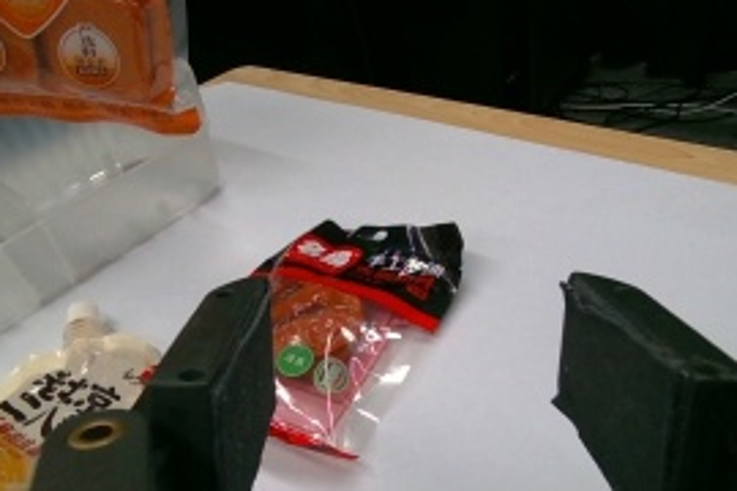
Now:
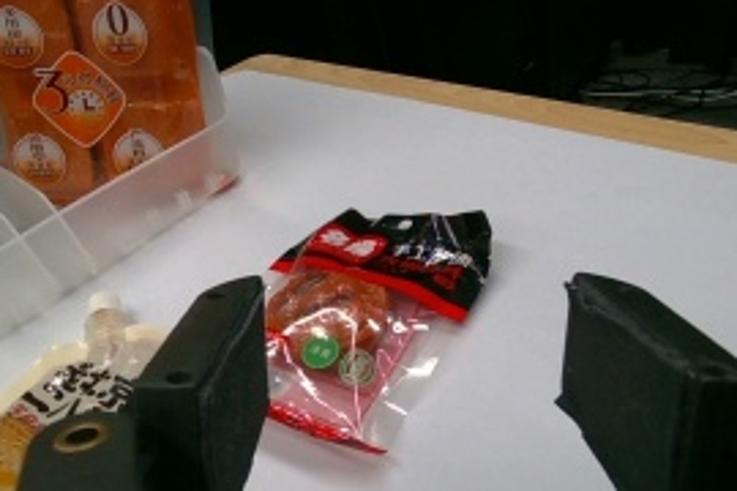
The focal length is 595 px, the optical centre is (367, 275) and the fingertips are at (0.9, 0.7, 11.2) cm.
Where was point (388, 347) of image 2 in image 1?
[362, 356]
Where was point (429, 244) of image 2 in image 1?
[404, 254]
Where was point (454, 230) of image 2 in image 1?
[427, 241]
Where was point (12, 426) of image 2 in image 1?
out of view
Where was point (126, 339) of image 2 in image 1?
[104, 348]
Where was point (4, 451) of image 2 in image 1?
out of view
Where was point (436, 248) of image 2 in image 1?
[410, 259]
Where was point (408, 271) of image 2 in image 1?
[382, 281]
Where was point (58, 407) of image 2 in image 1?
[36, 416]
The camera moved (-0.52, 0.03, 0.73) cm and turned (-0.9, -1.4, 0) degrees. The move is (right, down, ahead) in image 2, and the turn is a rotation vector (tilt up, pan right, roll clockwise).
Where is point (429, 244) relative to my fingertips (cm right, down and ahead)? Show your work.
In image 1: (404, 254)
Lens distortion: small, but the point shifts too little to triangulate reliably
Estimated depth ≈ 32.1 cm
Right of the camera = (x − centre x) × depth / focal length = (429 − 367) × 32.1 / 595 = 3.3 cm
Down from the camera = (y − centre y) × depth / focal length = (244 − 275) × 32.1 / 595 = -1.7 cm
From the fingertips = (right, down, depth) − fingertips = (3.3, -1.7, 32.1) − (0.9, 0.7, 11.2) = (2.4, -2.4, 20.9) cm
Between the fingers? no
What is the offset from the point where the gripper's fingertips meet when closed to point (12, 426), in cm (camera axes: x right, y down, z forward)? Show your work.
In image 1: out of view, so can't triangulate
Estimated depth ≈ 26.9 cm
Right of the camera ≈ -16.2 cm
Down from the camera ≈ 6.9 cm
From the fingertips = (right, down, depth) − fingertips = (-16.2, 6.9, 26.9) − (0.9, 0.7, 11.2) = (-17.1, 6.2, 15.7) cm
Between the fingers? no
